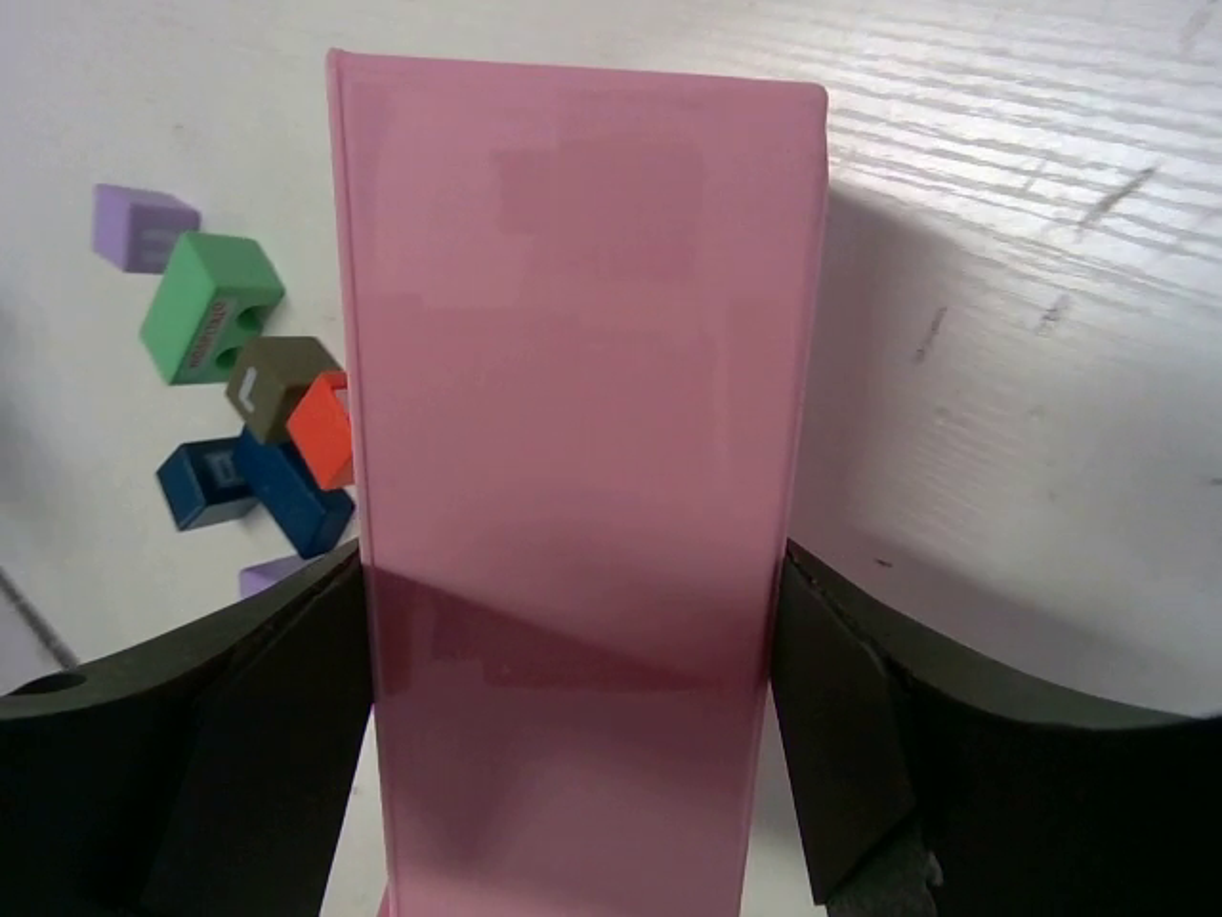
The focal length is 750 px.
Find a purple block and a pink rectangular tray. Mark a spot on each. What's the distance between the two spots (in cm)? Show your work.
Purple block: pixel (138, 224), depth ~ 30.9 cm
Pink rectangular tray: pixel (579, 249), depth ~ 11.4 cm
Difference across the image ~ 20.5 cm
Depth difference = 30.9 - 11.4 = 19.5 cm
Total distance = sqrt(difference across the image**2 + depth difference**2) = sqrt(20.5**2 + 19.5**2) = 28.3 cm
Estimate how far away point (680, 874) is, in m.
0.15
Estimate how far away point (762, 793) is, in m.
0.21
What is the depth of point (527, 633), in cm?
13.2
